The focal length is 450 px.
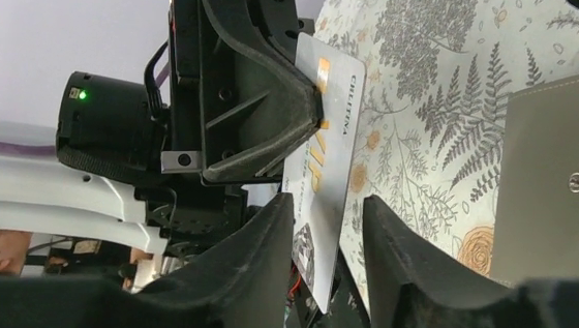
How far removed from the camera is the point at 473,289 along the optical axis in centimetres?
6.9

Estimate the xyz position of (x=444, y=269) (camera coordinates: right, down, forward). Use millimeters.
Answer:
(29, 20, 82)

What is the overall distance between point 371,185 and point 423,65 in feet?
0.37

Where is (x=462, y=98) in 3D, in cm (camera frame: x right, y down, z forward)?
(12.2, -4.6, 30.2)

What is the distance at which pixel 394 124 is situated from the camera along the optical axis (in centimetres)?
38.0

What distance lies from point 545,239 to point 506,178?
4.2 cm

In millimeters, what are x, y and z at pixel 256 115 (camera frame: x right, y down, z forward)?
(-13, -20, 188)

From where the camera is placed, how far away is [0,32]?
61.7cm

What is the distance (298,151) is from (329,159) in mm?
28

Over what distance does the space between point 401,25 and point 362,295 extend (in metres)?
0.24

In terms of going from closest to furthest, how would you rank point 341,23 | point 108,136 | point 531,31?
point 531,31 < point 108,136 < point 341,23

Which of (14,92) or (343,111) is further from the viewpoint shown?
(14,92)

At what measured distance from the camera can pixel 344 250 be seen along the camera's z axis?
1.359 feet

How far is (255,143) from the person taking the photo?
7.53 inches

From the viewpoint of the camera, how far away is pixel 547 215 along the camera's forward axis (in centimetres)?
20.0

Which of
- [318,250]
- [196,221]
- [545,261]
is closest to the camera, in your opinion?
[318,250]

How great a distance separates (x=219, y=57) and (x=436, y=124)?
0.18 metres

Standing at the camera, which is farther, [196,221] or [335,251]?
[196,221]

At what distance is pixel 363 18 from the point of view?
0.49m

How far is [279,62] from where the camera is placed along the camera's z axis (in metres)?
0.17

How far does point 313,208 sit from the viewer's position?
0.514ft

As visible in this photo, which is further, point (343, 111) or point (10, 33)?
point (10, 33)
